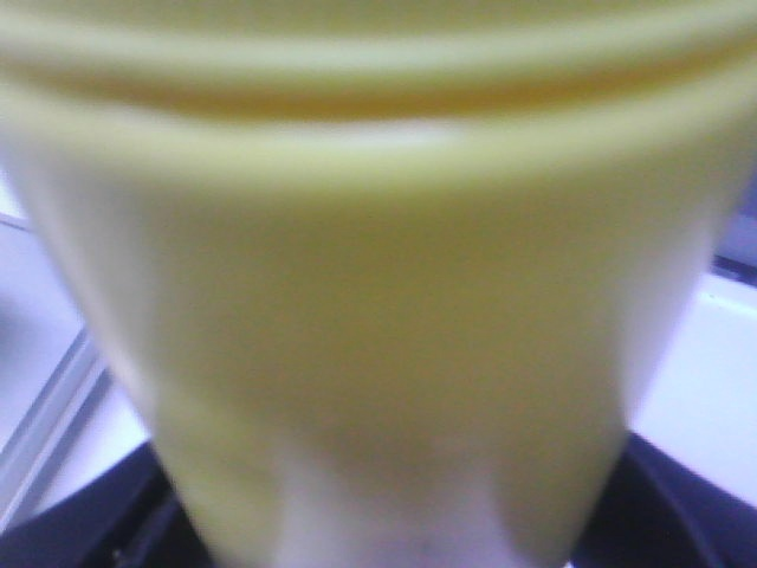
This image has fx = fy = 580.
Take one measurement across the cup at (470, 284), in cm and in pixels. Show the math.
Real size ≈ 13.9 cm
Opposite edges: (70, 284), (692, 284)
Size in the image = 692 − 70 = 622 px
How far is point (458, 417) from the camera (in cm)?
10.5
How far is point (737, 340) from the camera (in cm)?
33.8
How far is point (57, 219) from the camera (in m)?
0.13
